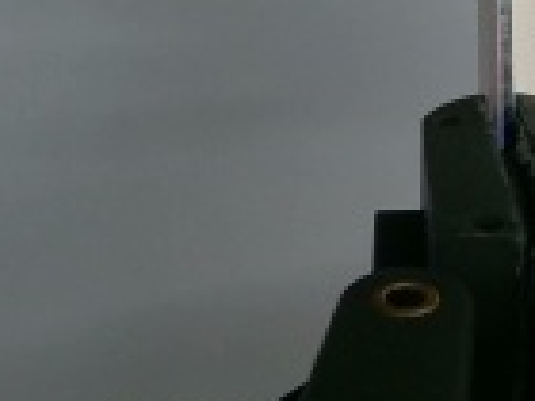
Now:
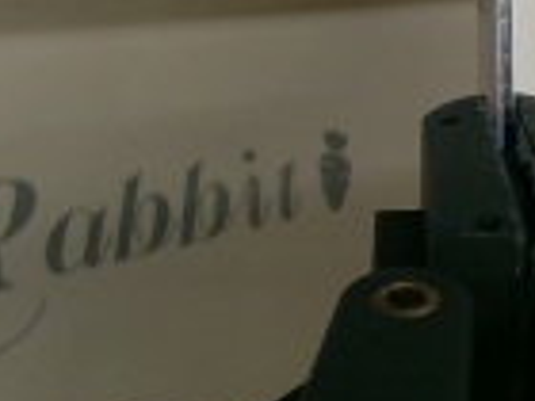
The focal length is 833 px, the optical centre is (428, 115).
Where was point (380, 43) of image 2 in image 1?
out of view
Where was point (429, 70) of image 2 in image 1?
out of view
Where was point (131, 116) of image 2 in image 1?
out of view
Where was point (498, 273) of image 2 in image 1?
on the gripper
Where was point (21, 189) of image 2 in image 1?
out of view
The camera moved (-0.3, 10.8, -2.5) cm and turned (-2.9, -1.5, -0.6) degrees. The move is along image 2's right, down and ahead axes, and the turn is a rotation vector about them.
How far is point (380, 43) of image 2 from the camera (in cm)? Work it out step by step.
Match in image 1: out of view, so can't triangulate
Depth by eye ≈ 23.1 cm
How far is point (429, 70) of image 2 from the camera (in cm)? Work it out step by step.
Match in image 1: out of view, so can't triangulate
Depth by eye ≈ 23.7 cm
